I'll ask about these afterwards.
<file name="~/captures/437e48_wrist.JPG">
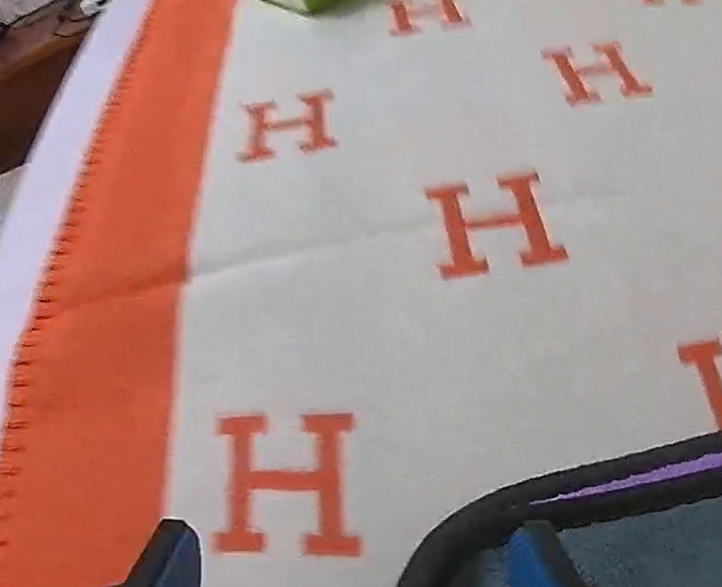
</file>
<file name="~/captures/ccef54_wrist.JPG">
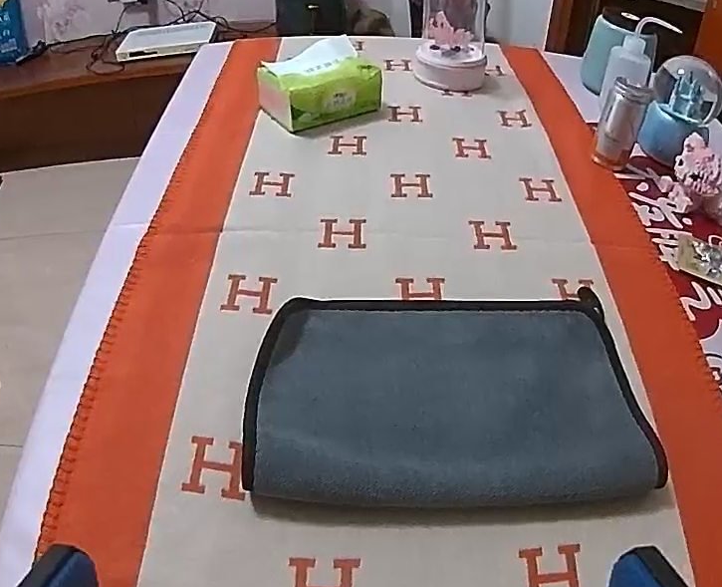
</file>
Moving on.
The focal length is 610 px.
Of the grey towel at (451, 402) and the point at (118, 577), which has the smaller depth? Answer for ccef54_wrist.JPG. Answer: The point at (118, 577)
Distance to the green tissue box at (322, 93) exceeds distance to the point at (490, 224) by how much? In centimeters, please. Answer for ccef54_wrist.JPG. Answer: 10.9 centimetres
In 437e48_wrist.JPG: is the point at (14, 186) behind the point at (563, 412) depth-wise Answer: Yes
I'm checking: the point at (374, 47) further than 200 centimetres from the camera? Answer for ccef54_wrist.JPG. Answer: No
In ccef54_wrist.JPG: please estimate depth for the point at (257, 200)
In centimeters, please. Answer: 63.4 centimetres
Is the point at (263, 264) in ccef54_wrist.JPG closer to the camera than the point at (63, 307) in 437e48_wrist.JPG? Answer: No
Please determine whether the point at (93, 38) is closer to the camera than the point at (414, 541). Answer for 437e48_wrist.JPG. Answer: No
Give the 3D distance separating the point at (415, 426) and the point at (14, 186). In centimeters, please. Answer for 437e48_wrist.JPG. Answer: 193.7 centimetres
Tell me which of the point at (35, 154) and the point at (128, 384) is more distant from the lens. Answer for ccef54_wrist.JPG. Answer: The point at (35, 154)
